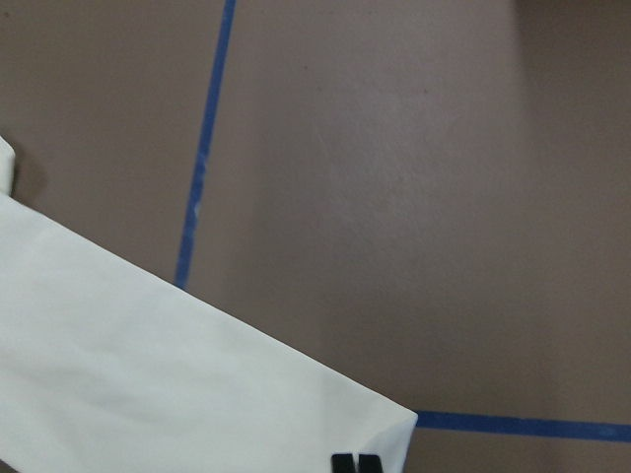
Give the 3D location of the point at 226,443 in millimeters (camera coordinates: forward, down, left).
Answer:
(281, 129, 56)

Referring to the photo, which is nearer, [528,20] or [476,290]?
[476,290]

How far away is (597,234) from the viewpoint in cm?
31.5

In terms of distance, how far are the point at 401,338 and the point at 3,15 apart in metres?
0.466

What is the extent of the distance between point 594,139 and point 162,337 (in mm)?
343

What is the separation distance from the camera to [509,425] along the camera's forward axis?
280 millimetres

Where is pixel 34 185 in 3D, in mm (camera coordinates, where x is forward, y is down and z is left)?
(363, -39, 225)

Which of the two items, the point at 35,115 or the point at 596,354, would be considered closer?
the point at 596,354

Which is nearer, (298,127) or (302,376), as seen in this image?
(302,376)

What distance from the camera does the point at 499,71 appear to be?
36.5 cm

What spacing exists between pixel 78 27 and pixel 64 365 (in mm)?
304

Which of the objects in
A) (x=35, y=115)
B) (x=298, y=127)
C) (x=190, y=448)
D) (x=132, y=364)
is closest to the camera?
(x=190, y=448)

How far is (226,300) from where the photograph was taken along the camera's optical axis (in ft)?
1.049

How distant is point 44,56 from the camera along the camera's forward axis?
408mm

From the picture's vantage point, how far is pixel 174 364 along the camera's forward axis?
0.987 feet

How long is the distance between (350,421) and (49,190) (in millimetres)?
288

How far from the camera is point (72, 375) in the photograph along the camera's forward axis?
0.302m

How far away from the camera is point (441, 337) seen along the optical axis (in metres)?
0.300

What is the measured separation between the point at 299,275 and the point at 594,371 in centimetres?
19.9

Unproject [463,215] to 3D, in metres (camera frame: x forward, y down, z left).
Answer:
(0.327, -0.014, -0.106)

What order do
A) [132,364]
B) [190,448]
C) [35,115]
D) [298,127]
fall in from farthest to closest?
[35,115] → [298,127] → [132,364] → [190,448]

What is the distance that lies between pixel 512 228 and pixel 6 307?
363 mm

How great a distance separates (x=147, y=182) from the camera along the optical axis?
35.6 centimetres
